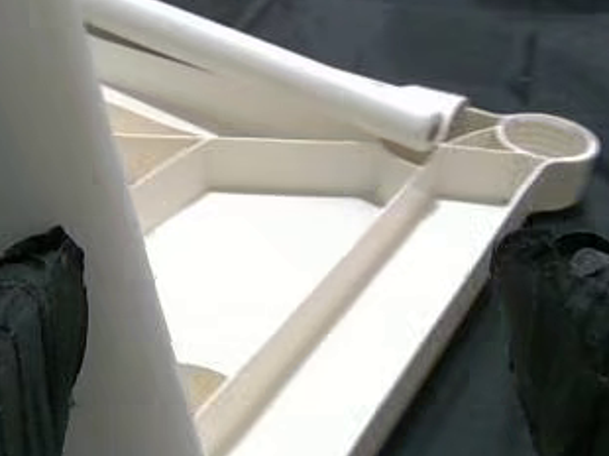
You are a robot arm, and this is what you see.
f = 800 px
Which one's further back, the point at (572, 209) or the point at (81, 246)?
the point at (572, 209)
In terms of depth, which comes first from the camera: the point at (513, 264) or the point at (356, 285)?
the point at (513, 264)
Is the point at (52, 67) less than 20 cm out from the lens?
yep
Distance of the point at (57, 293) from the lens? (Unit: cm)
8.9 cm
